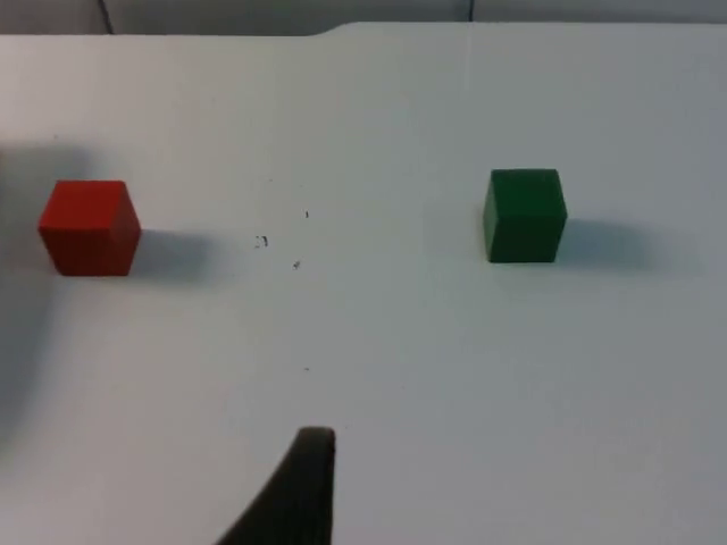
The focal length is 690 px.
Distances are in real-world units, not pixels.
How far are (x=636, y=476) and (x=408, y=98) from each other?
15.92 inches

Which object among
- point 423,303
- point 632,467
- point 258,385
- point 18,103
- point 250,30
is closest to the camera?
point 632,467

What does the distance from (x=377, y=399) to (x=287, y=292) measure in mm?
112

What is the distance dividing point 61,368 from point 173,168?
0.687 ft

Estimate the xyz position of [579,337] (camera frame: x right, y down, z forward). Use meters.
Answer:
(0.149, 0.031, 0.475)

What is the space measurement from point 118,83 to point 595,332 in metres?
0.51

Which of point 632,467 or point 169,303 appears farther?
point 169,303

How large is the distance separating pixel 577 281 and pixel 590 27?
0.36m

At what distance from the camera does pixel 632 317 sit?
0.49 metres

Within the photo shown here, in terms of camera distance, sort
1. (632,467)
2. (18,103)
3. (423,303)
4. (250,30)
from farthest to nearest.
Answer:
1. (250,30)
2. (18,103)
3. (423,303)
4. (632,467)

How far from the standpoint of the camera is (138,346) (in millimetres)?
476

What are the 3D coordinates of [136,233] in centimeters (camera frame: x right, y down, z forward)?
(-17.4, -4.6, 53.6)

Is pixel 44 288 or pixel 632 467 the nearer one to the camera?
pixel 632 467

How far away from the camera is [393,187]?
58.0 centimetres

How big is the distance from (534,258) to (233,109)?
0.32 meters

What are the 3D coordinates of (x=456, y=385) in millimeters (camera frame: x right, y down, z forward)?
(61, 61, 452)

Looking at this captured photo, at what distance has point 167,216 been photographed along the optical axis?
0.56 m

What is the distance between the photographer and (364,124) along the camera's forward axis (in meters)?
0.64

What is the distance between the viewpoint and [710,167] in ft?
1.93

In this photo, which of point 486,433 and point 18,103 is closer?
point 486,433

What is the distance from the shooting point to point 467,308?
19.45 inches

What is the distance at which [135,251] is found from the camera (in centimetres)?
53.4

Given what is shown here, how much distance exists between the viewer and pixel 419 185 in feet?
1.91
